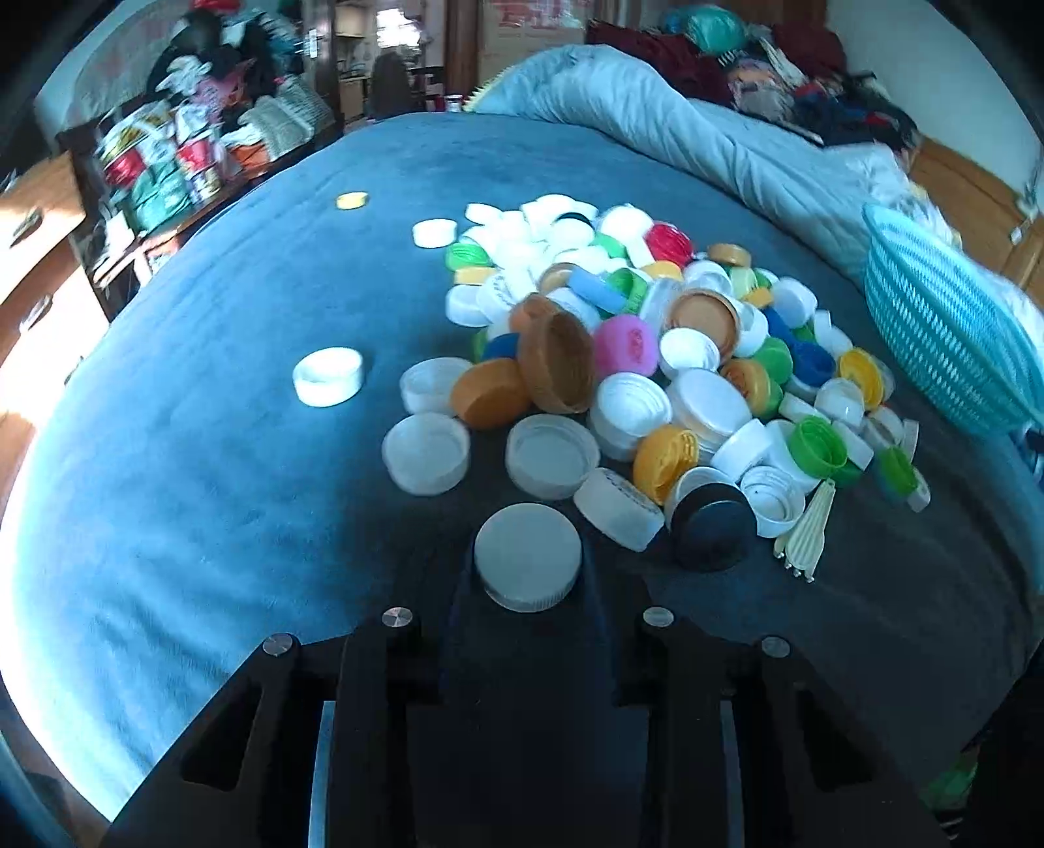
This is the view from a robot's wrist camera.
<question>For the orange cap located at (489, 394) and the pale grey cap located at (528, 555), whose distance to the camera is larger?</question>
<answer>The orange cap lies farther out.</answer>
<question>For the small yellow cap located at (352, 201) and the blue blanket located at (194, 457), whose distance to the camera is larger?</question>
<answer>The small yellow cap lies farther out.</answer>
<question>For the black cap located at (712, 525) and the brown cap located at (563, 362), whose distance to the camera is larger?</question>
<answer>The brown cap lies farther out.</answer>
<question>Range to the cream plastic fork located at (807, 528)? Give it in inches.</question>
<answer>Approximately 5.1 in.</answer>
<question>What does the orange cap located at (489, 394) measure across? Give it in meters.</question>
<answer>Around 0.028 m, I'd say.</answer>
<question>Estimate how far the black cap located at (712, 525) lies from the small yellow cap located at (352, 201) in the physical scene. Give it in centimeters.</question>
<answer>Straight line: 41.9 cm.</answer>
